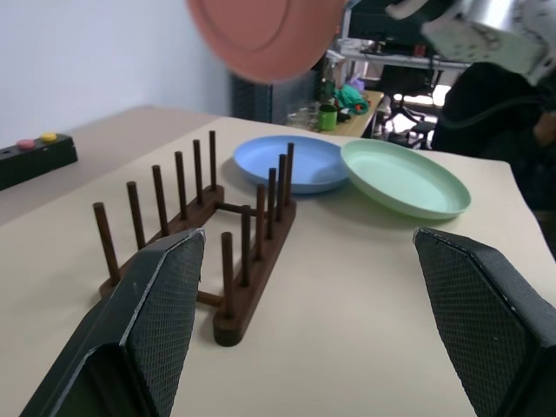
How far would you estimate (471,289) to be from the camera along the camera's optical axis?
7.3 centimetres

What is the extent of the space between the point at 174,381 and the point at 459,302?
0.065 m

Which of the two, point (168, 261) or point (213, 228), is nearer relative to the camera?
point (168, 261)

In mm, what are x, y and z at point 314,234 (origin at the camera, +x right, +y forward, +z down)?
(39, 389, 26)

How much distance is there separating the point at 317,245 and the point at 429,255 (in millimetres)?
278

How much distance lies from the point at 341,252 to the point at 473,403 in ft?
0.954

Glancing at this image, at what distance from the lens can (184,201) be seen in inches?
14.81

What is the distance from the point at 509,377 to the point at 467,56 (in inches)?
13.13

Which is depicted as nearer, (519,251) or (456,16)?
(456,16)

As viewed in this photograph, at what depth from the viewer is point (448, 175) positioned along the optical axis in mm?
502

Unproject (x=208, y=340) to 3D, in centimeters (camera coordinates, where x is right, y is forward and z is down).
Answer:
(-5.3, 25.9, 9.7)

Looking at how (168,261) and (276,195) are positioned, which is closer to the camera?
(168,261)

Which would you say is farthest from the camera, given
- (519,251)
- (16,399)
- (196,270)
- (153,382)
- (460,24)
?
(519,251)

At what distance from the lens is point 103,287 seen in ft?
0.936

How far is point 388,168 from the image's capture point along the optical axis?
54.7cm

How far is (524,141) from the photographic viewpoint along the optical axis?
2.772 ft

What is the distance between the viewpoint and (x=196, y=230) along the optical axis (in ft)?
0.318

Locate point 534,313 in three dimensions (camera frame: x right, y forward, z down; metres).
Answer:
(0.046, 0.062, 0.018)

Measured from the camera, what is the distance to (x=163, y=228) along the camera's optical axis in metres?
0.337

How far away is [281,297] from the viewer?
30.4 cm

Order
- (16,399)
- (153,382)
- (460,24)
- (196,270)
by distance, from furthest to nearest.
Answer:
(460,24)
(16,399)
(196,270)
(153,382)

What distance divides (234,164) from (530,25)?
38.8cm

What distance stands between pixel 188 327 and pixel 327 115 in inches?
44.67
